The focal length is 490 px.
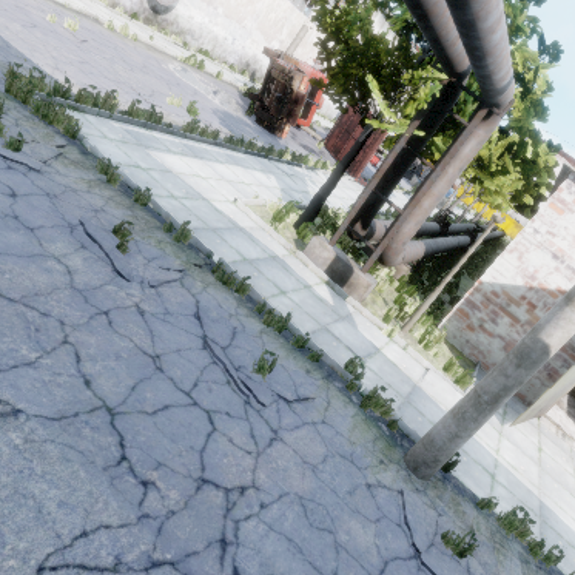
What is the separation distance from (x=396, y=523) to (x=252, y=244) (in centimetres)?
653

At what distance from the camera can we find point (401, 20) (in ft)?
35.8

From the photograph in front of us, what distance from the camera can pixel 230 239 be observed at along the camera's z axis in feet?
33.2

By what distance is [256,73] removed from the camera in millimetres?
36581

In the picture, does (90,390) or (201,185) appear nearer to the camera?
(90,390)

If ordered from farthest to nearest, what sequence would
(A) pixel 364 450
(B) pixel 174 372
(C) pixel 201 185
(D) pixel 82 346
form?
(C) pixel 201 185 → (A) pixel 364 450 → (B) pixel 174 372 → (D) pixel 82 346

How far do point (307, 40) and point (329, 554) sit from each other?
3973 cm

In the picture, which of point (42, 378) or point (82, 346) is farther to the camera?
point (82, 346)

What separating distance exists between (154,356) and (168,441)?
1.26 meters

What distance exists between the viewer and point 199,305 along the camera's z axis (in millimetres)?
7220

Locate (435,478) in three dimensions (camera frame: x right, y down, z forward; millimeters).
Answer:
(2177, 2818, 6827)

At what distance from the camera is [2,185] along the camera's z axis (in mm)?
7131

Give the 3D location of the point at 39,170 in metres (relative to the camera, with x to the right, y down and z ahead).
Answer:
(-3.70, -1.70, 8.00)

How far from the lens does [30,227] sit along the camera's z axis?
6.66 m

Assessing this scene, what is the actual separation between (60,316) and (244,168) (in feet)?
34.8

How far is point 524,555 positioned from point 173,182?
373 inches

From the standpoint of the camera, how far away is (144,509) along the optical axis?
4088mm

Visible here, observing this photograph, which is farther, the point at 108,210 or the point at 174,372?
the point at 108,210

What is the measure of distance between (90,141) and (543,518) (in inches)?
427

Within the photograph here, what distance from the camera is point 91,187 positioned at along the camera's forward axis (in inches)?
339

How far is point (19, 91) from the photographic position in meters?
9.82

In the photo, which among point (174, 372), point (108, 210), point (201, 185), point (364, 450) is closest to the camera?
point (174, 372)

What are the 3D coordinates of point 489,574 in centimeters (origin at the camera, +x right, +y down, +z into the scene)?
(257, 365, 574)
